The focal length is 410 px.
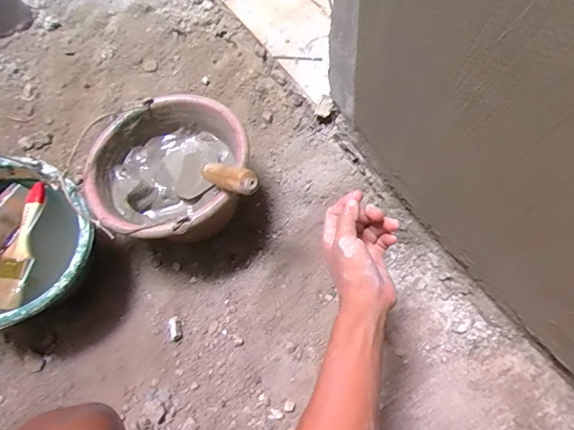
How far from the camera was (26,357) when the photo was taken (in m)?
0.69

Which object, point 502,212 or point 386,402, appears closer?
point 502,212

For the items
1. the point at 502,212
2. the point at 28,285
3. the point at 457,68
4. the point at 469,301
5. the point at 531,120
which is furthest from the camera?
the point at 469,301

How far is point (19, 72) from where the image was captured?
3.455ft

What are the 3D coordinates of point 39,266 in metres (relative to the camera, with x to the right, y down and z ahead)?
(-0.369, 0.077, 0.608)

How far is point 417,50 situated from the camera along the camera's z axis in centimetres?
47.2

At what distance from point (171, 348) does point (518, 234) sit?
21.58 inches

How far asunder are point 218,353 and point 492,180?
0.48 meters

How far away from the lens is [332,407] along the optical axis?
0.37 m

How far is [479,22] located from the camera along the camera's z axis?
38.2 cm

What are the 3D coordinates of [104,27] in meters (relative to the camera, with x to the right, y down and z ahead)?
(-0.468, -0.483, 1.048)

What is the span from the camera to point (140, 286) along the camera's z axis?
72.7 centimetres

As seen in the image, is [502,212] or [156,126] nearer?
[502,212]

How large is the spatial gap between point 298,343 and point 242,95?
538 millimetres

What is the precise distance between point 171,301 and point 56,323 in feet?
0.66

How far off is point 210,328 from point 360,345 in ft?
1.20

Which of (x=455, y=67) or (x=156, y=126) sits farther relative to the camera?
(x=156, y=126)

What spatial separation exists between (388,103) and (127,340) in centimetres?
56.9

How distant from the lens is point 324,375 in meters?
0.38

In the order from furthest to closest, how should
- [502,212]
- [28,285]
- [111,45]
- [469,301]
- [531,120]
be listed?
1. [111,45]
2. [469,301]
3. [28,285]
4. [502,212]
5. [531,120]

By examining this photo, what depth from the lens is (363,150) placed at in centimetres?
72.3

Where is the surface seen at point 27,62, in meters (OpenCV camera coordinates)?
(-0.660, -0.389, 1.039)

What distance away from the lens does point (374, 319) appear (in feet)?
1.26
